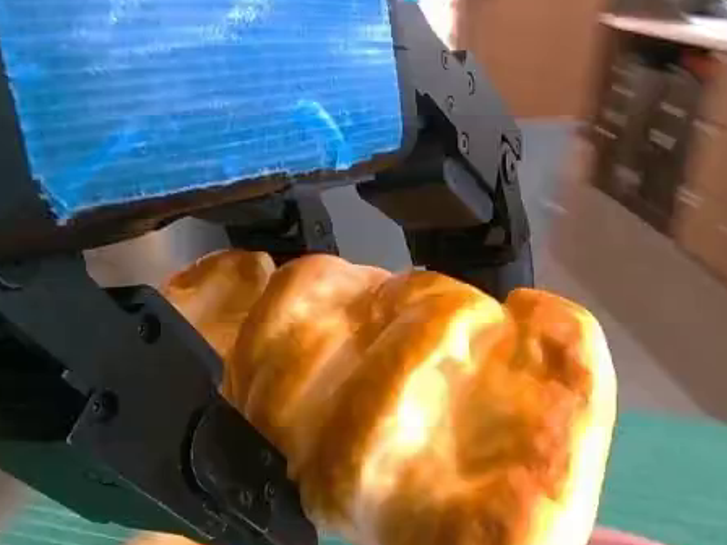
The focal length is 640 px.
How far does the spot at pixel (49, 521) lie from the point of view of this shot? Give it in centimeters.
about 37.6 centimeters

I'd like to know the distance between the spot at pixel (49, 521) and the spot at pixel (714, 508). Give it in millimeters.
about 412 millimeters

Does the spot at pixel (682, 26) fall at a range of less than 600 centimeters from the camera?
yes

